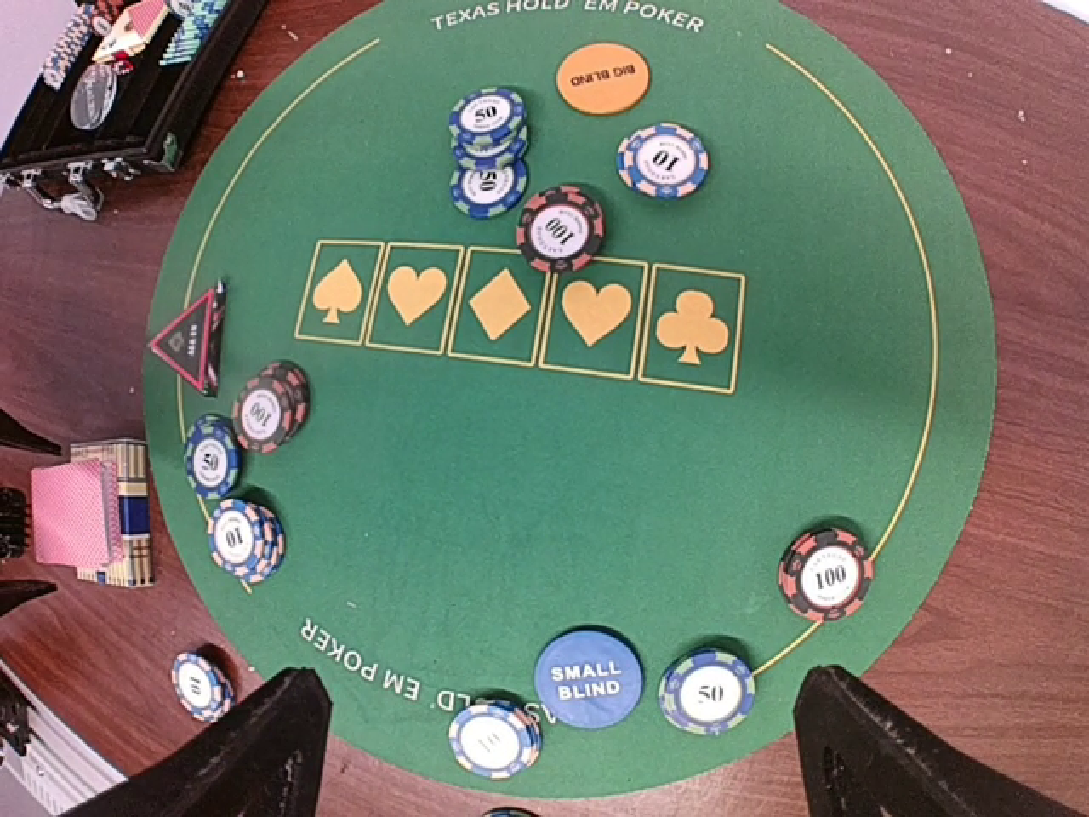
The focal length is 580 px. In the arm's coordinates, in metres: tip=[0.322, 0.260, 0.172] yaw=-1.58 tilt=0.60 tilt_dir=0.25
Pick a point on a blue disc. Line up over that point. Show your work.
Blue disc: pixel (587, 676)
Where the gripper would land: (625, 585)
Gap right in the picture ≈ -0.017 m
Gap up in the picture ≈ -0.042 m
Picture right, in the arm's axes = (cos(yaw), sin(yaw)) = (cos(-1.58), sin(-1.58)) = (-0.009, -1.000)
Picture up, in the arm's axes = (-sin(yaw), cos(yaw)) = (1.000, -0.009)
Move = gap right × picture right + gap up × picture up = -0.017 × (-0.009, -1.000) + (-0.042) × (1.000, -0.009) = (-0.042, 0.017) m
Target = tip + move = (0.322, 0.260) + (-0.042, 0.017) = (0.280, 0.277) m
Distance to move = √((-0.042)² + 0.017²) = 0.045 m
Lined up already (within 0.02 m)? 0.045 ≥ 0.02, so no
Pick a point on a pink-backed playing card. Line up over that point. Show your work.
Pink-backed playing card: pixel (74, 497)
Where the gripper would land: (625, 585)
Gap right in the picture ≈ -0.326 m
Gap up in the picture ≈ 0.032 m
Picture right, in the arm's axes = (cos(yaw), sin(yaw)) = (cos(-1.58), sin(-1.58)) = (-0.009, -1.000)
Picture up, in the arm's axes = (-sin(yaw), cos(yaw)) = (1.000, -0.009)
Move = gap right × picture right + gap up × picture up = -0.326 × (-0.009, -1.000) + 0.032 × (1.000, -0.009) = (0.035, 0.326) m
Target = tip + move = (0.322, 0.260) + (0.035, 0.326) = (0.357, 0.586) m
Distance to move = √(0.035² + 0.326²) = 0.328 m
Lined up already (within 0.02 m)? 0.328 ≥ 0.02, so no
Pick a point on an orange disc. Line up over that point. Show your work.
Orange disc: pixel (603, 80)
Where the gripper would land: (625, 585)
Gap right in the picture ≈ 0.003 m
Gap up in the picture ≈ 0.253 m
Picture right, in the arm's axes = (cos(yaw), sin(yaw)) = (cos(-1.58), sin(-1.58)) = (-0.009, -1.000)
Picture up, in the arm's axes = (-sin(yaw), cos(yaw)) = (1.000, -0.009)
Move = gap right × picture right + gap up × picture up = 0.003 × (-0.009, -1.000) + 0.253 × (1.000, -0.009) = (0.253, -0.005) m
Target = tip + move = (0.322, 0.260) + (0.253, -0.005) = (0.575, 0.255) m
Distance to move = √(0.253² + (-0.005)²) = 0.253 m
Lined up already (within 0.02 m)? 0.253 ≥ 0.02, so no
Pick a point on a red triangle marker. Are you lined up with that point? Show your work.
Red triangle marker: pixel (188, 344)
Where the gripper would land: (625, 585)
Gap right in the picture ≈ -0.243 m
Gap up in the picture ≈ 0.125 m
Picture right, in the arm's axes = (cos(yaw), sin(yaw)) = (cos(-1.58), sin(-1.58)) = (-0.009, -1.000)
Picture up, in the arm's axes = (-sin(yaw), cos(yaw)) = (1.000, -0.009)
Move = gap right × picture right + gap up × picture up = -0.243 × (-0.009, -1.000) + 0.125 × (1.000, -0.009) = (0.127, 0.242) m
Target = tip + move = (0.322, 0.260) + (0.127, 0.242) = (0.449, 0.502) m
Distance to move = √(0.127² + 0.242²) = 0.273 m
Lined up (within 0.02 m)? 0.273 ≥ 0.02, so no
